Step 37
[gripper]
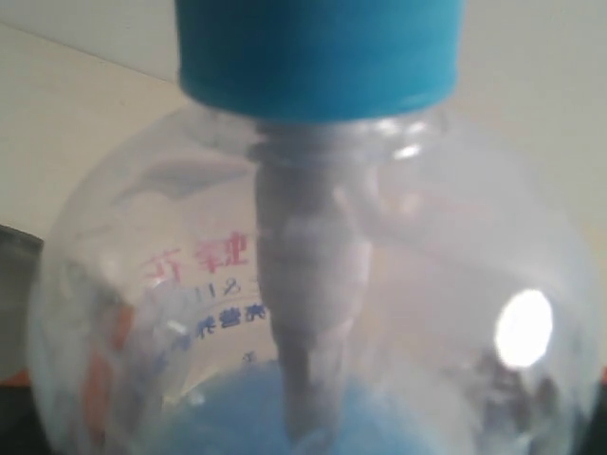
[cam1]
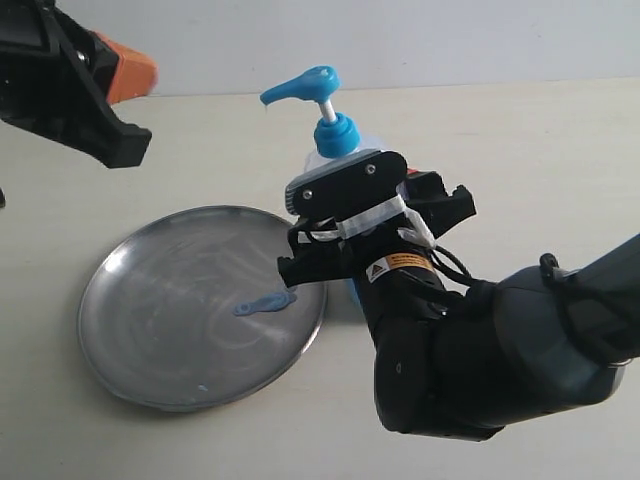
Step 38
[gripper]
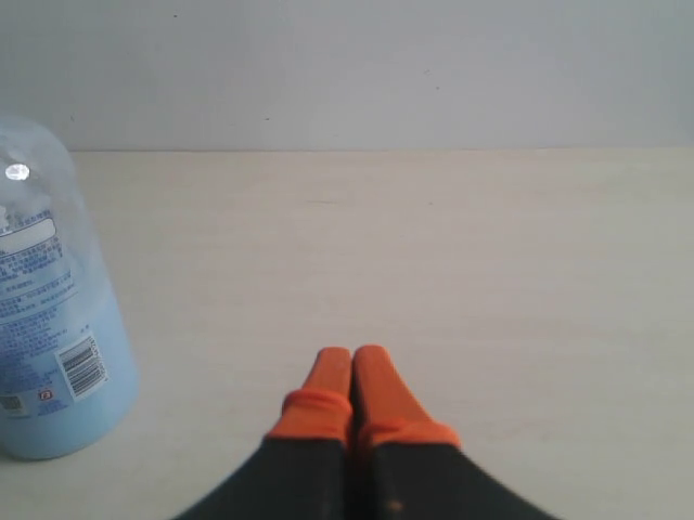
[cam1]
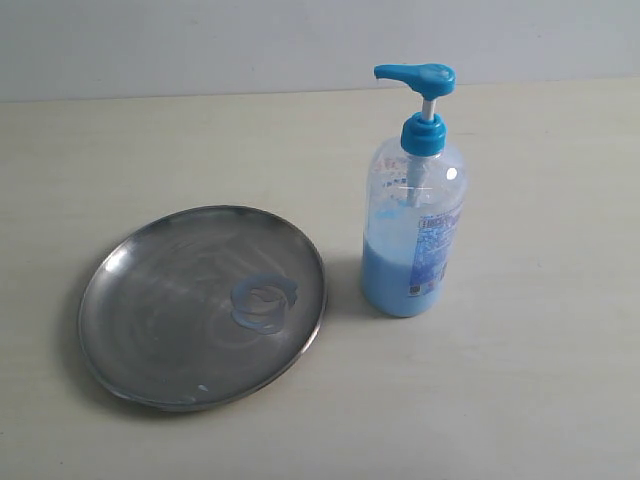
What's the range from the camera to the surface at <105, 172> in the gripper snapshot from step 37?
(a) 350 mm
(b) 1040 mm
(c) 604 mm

a

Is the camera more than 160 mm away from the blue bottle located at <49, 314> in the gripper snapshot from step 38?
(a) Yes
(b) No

a

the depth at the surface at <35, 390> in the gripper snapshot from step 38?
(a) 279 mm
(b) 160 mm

a

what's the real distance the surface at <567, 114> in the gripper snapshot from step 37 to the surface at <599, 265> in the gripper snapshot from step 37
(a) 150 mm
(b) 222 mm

a

